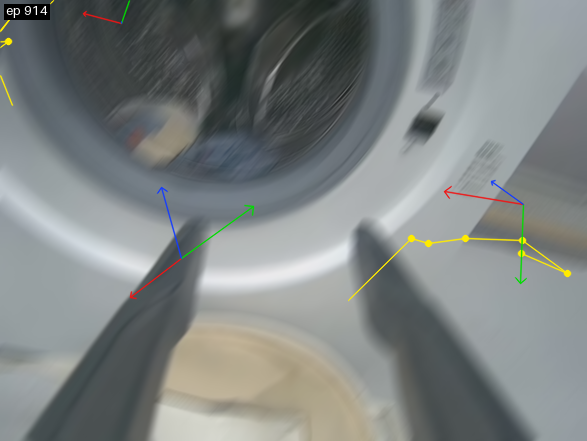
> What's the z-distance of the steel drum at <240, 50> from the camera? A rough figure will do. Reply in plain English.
Roughly 581 millimetres from the viewpoint.
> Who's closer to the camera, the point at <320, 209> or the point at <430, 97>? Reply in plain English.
The point at <430, 97> is nearer.
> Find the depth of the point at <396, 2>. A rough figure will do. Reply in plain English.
Estimated at 258 millimetres.
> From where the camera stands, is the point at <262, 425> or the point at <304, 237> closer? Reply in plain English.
Looks like the point at <304, 237>.
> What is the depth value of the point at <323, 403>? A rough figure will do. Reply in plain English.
The camera is 458 millimetres from the point at <323, 403>.
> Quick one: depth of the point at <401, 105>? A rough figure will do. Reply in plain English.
I'd say 313 millimetres.
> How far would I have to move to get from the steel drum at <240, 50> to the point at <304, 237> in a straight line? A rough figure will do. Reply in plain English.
Around 355 millimetres, point to point.
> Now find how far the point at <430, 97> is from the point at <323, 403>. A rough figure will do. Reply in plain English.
363 millimetres or so.
